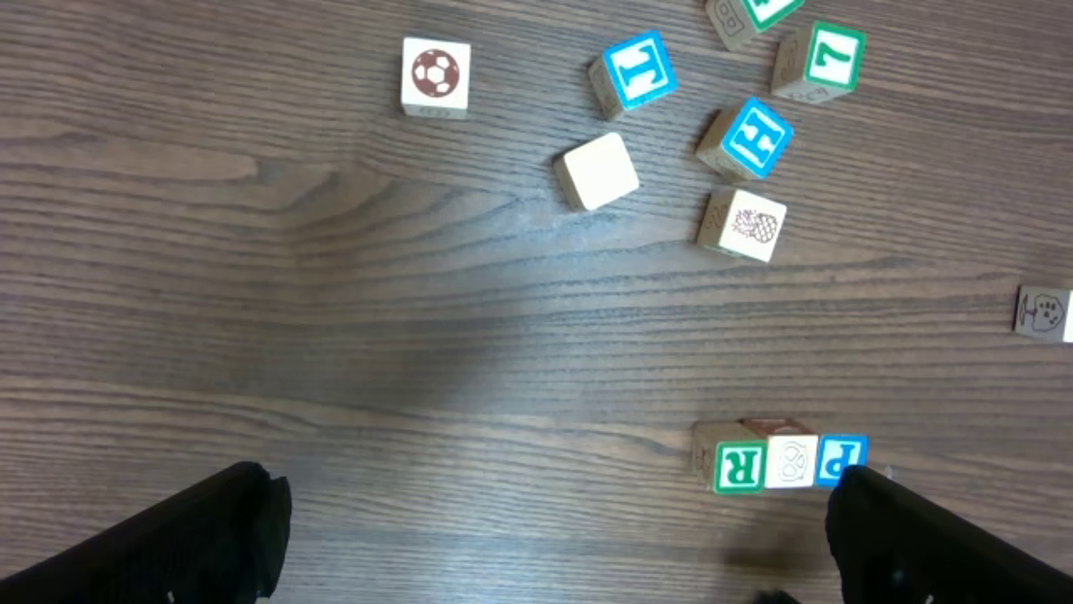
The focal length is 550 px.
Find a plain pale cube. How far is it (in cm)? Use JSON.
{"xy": [594, 168], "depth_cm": 26.4}
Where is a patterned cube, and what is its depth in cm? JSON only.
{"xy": [631, 72], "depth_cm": 26.1}
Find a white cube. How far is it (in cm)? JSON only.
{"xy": [433, 59], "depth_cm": 24.8}
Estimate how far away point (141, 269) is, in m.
0.270
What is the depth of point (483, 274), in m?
0.294
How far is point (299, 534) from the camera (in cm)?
29.9
